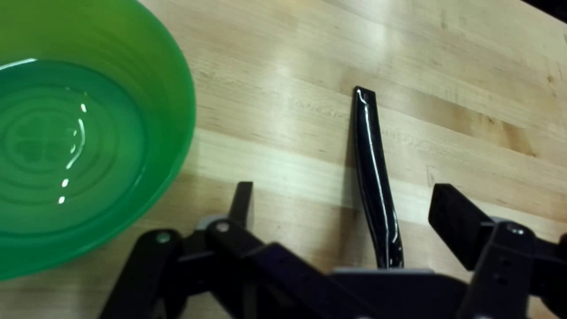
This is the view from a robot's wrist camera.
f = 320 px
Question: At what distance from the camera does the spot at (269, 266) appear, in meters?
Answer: I'd say 0.086 m.

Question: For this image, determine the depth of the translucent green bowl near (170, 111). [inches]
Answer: The depth is 5.8 in.

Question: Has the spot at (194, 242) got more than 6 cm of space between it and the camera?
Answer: yes

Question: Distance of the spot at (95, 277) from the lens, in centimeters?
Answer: 14.0 cm or so.

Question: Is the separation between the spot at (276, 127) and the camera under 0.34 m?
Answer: yes

